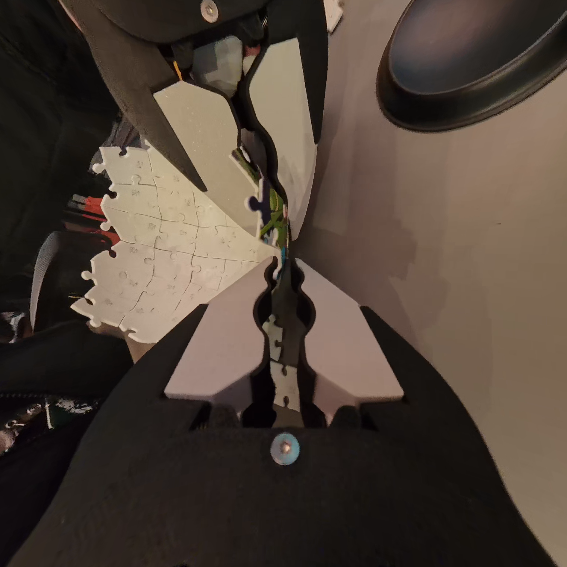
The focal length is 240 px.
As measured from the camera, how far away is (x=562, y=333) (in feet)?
0.29

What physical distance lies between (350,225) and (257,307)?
0.287 ft

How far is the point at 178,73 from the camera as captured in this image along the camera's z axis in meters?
0.10

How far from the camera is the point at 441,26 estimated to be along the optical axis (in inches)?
4.57

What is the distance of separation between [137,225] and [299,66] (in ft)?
0.46

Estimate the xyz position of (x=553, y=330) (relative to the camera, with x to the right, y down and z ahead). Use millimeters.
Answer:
(103, 18, 91)

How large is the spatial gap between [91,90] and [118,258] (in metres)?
0.13

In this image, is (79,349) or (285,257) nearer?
(285,257)

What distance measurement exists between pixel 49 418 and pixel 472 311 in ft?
1.11

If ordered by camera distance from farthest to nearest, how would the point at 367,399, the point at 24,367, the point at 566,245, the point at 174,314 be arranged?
1. the point at 24,367
2. the point at 174,314
3. the point at 566,245
4. the point at 367,399

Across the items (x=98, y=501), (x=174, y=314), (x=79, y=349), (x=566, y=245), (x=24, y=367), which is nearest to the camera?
(x=98, y=501)

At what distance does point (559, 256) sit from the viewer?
0.09 m

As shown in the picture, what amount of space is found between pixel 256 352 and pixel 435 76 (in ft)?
0.50

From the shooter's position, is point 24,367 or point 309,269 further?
point 24,367

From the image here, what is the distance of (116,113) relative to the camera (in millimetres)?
212

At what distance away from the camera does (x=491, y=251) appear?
105 mm

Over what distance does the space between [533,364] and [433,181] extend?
91 millimetres

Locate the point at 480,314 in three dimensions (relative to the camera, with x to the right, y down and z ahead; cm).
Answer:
(8.6, 1.4, 10.5)

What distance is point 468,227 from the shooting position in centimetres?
11.1

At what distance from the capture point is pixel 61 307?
44.2 centimetres

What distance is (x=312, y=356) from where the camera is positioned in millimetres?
74

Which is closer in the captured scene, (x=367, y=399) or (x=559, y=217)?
(x=367, y=399)

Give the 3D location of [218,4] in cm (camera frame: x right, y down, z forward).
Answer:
(-2.3, -10.0, 8.7)
